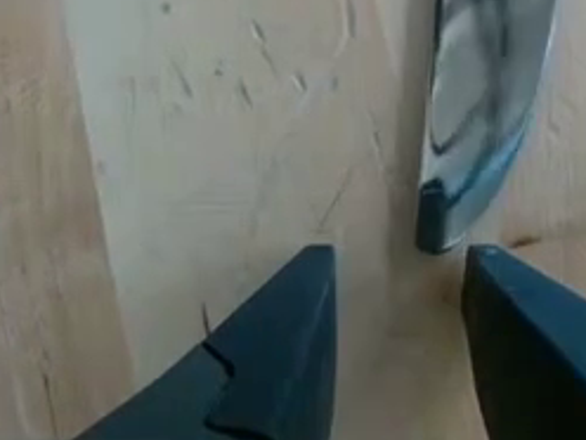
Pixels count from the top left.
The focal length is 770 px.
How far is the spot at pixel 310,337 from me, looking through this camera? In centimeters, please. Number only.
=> 7.9
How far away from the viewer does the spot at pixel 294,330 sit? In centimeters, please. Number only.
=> 7.9
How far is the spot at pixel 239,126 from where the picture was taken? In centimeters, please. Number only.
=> 9.8
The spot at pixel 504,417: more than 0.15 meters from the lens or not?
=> No.
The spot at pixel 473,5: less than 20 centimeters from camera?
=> Yes.
